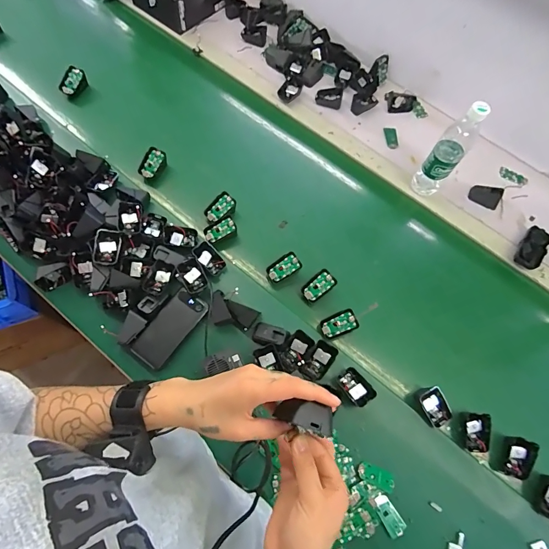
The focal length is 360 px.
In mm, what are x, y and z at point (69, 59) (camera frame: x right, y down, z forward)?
(-604, -633, 1052)

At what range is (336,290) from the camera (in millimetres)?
736

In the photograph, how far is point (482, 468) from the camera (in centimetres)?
64.1

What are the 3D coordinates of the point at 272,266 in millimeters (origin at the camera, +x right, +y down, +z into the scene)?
(-5, -16, 740)

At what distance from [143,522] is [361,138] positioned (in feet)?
2.96

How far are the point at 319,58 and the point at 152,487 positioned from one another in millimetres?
1052

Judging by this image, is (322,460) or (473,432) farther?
(473,432)

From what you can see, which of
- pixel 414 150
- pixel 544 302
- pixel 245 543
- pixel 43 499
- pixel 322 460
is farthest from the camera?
pixel 414 150

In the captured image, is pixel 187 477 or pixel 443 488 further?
pixel 443 488

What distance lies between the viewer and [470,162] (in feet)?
2.98

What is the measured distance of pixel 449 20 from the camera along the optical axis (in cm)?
85.5

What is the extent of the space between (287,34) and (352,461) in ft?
3.49

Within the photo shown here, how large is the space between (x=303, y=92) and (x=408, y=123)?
286mm

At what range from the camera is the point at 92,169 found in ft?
2.56

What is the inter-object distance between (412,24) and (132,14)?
0.78 m

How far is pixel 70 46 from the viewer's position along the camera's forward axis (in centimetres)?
106.4

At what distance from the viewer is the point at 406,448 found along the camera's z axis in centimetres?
64.1

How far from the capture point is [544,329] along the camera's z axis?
2.576ft

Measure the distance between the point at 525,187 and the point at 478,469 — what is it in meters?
0.68

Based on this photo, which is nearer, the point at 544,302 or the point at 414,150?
the point at 544,302

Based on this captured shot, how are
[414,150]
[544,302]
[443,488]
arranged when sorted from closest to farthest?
[443,488], [544,302], [414,150]

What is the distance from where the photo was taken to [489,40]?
85.4 cm

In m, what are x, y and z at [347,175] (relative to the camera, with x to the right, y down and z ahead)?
(0.184, -0.249, 0.913)
